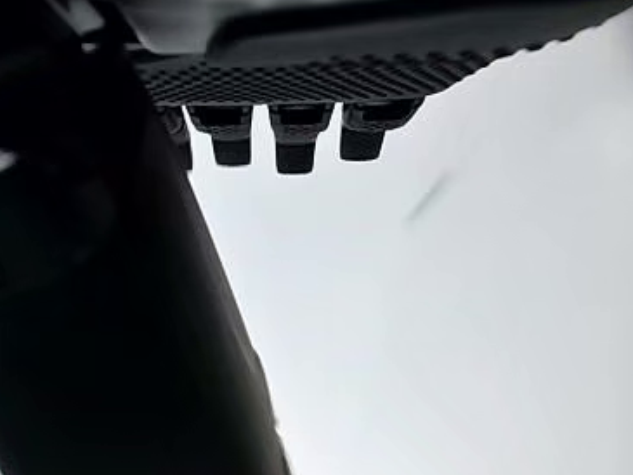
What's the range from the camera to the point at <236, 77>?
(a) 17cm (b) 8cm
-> b
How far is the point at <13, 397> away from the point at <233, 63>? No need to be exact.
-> 5cm
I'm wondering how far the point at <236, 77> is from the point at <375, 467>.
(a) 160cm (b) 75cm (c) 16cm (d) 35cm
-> b
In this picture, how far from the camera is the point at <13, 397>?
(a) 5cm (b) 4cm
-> a
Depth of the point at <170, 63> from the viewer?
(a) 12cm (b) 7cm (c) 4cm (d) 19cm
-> b
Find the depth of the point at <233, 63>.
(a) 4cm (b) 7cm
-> b
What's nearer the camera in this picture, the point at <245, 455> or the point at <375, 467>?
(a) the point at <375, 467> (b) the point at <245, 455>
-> b
